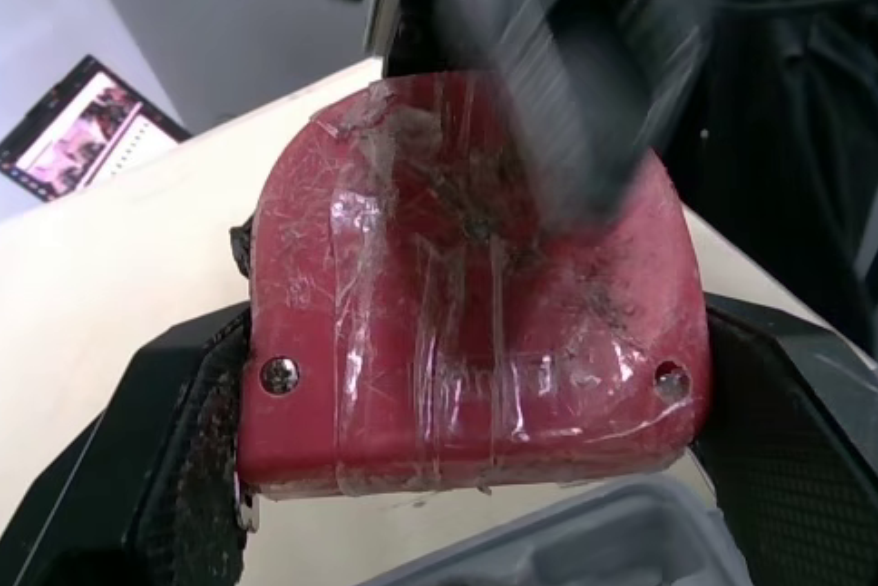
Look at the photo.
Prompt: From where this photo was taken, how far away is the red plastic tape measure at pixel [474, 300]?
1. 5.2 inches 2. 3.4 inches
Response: 2. 3.4 inches

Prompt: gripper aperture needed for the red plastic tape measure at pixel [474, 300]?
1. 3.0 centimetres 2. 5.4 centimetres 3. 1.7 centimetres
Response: 2. 5.4 centimetres

